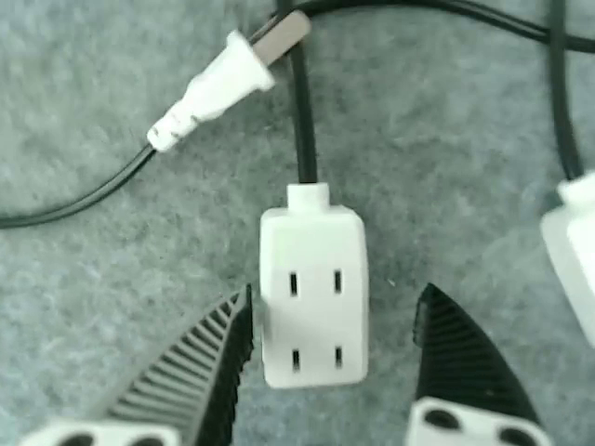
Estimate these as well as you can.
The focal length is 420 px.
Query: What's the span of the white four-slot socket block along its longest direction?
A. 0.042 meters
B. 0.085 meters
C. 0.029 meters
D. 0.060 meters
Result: D.
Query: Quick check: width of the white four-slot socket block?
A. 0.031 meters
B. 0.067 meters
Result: A.
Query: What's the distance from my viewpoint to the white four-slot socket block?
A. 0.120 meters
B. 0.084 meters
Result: A.
